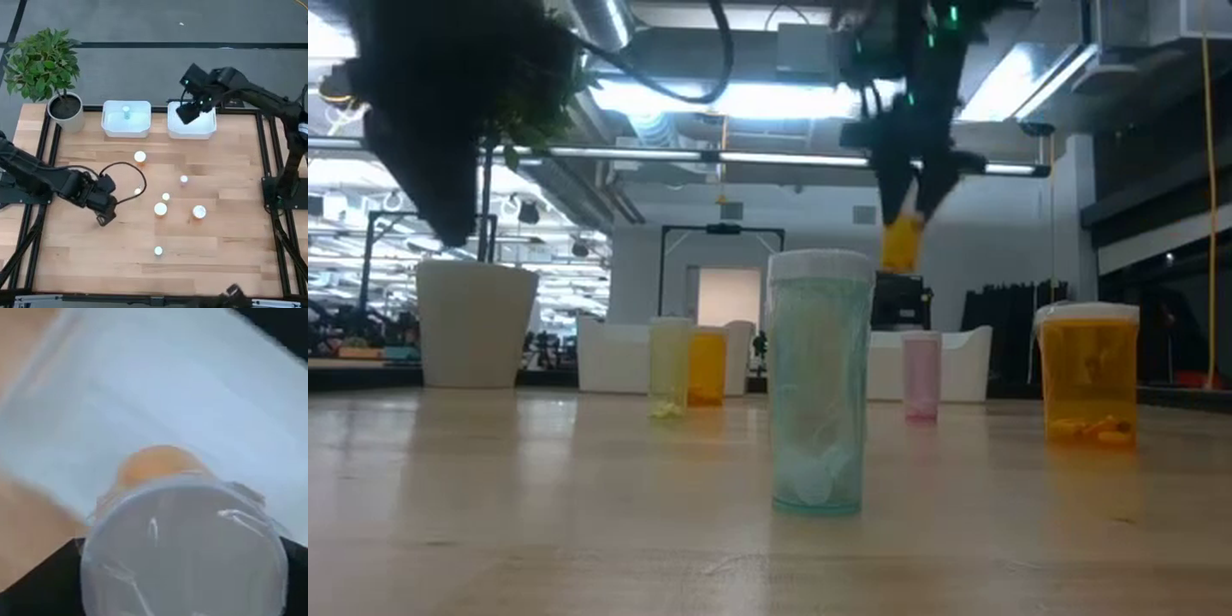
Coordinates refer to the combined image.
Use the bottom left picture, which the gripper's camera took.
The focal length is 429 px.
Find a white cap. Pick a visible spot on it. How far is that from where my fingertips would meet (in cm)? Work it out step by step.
Where the fingertips would meet: pixel (176, 560), depth ≈ 10.9 cm
White cap: pixel (181, 573), depth ≈ 9.0 cm
Forward = object depth - fingertip depth = 9.0 - 10.9 = -1.9 cm
Right of the fingertips ≈ -0.1 cm
Down from the fingertips ≈ 0.0 cm
Total distance = √(forward² + right² + down²) = √((-1.9)² + (-0.1)² + 0.0²) = 1.9 cm
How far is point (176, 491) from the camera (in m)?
0.089
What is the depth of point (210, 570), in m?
0.090
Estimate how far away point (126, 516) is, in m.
0.089
